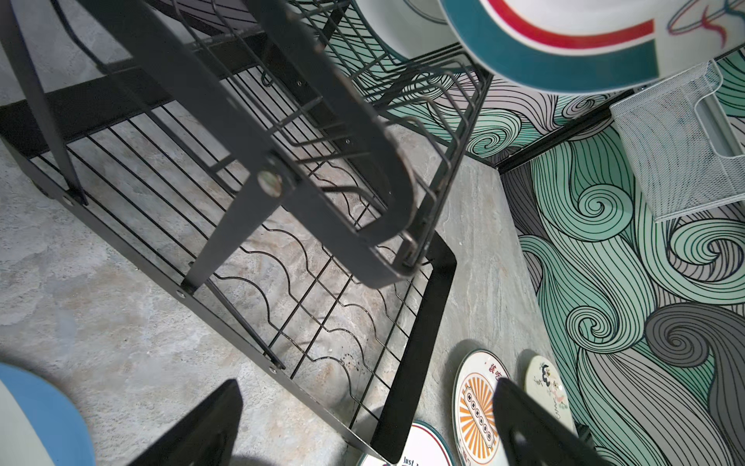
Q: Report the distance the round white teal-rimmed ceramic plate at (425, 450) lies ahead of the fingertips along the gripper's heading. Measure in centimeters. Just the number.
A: 12.8
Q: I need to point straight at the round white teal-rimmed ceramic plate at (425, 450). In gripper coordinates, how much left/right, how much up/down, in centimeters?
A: 7.8 to the right; 30.6 down
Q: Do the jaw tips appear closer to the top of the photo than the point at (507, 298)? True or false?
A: false
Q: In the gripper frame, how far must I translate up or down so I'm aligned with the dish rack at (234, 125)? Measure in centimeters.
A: 8.1 up
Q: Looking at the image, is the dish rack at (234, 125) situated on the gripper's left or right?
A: left
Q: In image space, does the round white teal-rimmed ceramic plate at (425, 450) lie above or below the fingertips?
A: below
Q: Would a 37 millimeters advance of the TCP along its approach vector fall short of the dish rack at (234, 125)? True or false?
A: false
